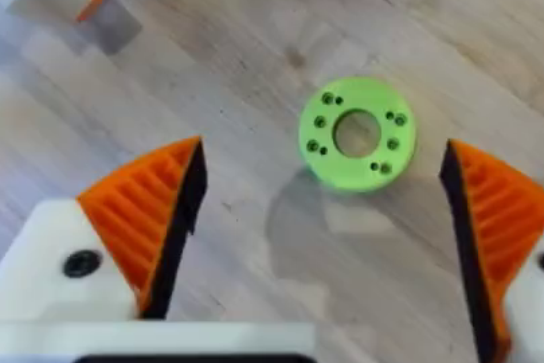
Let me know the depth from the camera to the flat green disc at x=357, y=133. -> 38.8 cm
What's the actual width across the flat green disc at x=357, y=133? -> 8.7 cm
